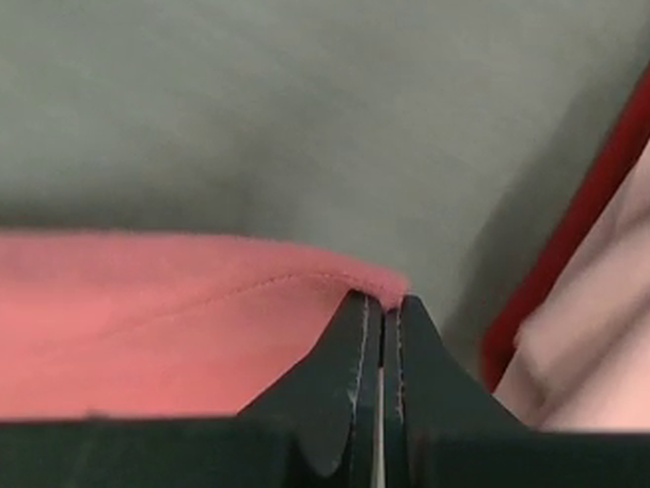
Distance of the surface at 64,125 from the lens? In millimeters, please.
253 mm.
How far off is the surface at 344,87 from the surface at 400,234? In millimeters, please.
55 mm.
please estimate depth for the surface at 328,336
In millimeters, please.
118 mm.
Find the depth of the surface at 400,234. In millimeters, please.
277 mm.
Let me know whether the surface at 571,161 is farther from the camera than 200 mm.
Yes.
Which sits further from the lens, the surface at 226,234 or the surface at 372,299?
The surface at 226,234.
